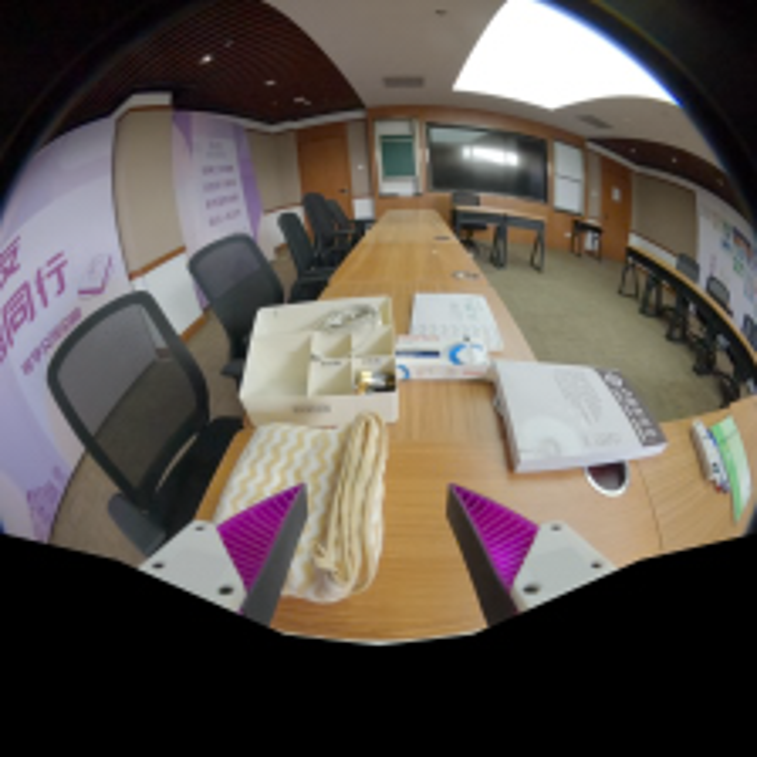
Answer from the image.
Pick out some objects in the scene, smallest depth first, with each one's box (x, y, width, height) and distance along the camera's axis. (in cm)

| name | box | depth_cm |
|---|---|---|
| yellow striped cloth | [213, 412, 176, 190] | 17.7 |
| white thick book | [493, 362, 173, 111] | 34.6 |
| white cable | [314, 304, 68, 27] | 43.6 |
| white storage box | [240, 297, 159, 129] | 45.4 |
| white paper | [409, 294, 95, 57] | 62.8 |
| black office chair | [189, 233, 95, 152] | 108.4 |
| black office chair | [277, 213, 58, 88] | 135.4 |
| black office chair | [304, 193, 47, 74] | 218.1 |
| black office chair | [453, 189, 34, 64] | 381.7 |
| large black television | [426, 125, 121, 78] | 385.6 |
| wooden door | [297, 122, 58, 94] | 404.0 |

